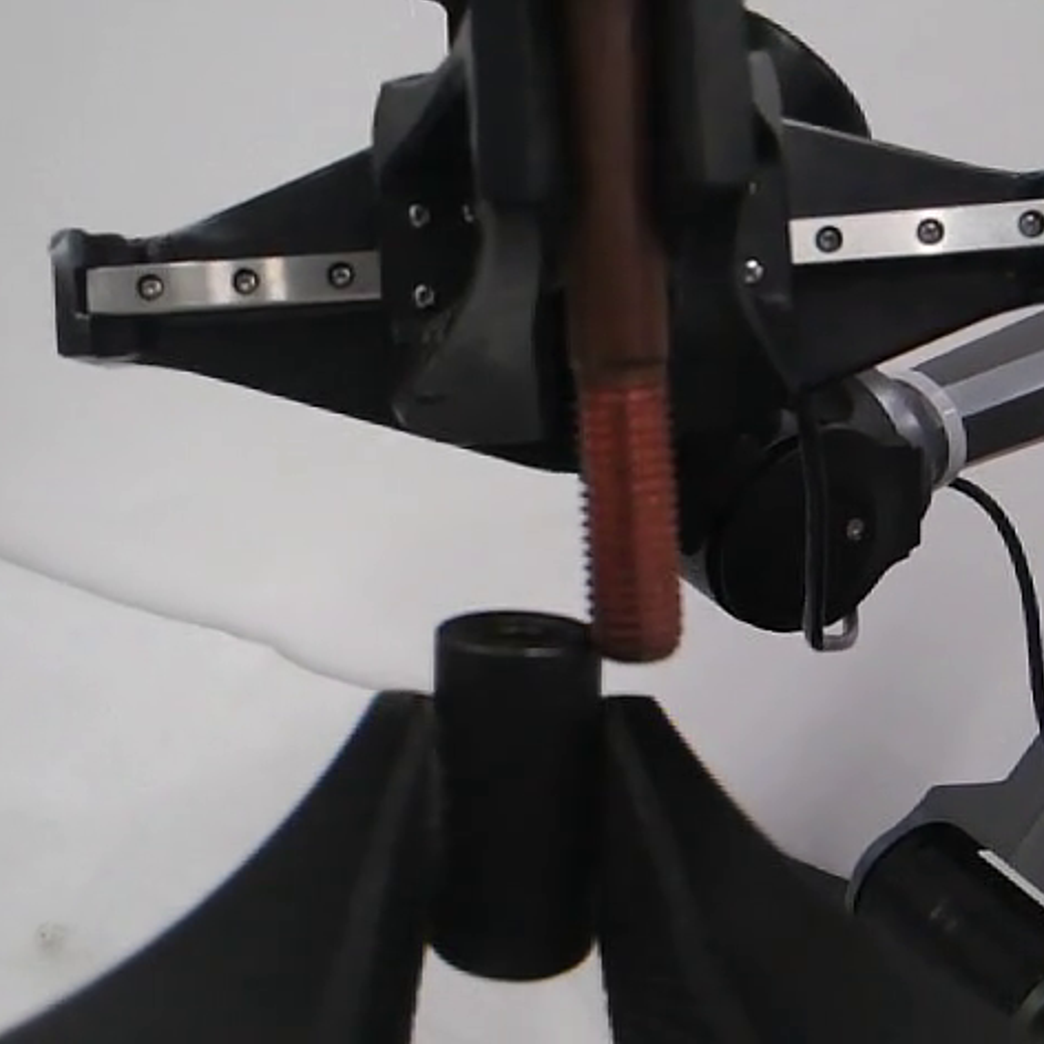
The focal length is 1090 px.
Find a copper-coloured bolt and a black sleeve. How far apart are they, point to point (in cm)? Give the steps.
Copper-coloured bolt: at (622, 470), depth ≈ 10.4 cm
Black sleeve: at (514, 870), depth ≈ 10.4 cm
Difference across the image ≈ 3.9 cm
Depth difference = 10.4 - 10.4 = 0.0 cm
Distance = sqrt(difference across the image^2 + depth difference^2) = sqrt(3.9^2 + 0.0^2) = 3.9 cm
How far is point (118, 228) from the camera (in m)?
0.689
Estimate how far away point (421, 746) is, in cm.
10.2
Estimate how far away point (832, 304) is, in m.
0.170
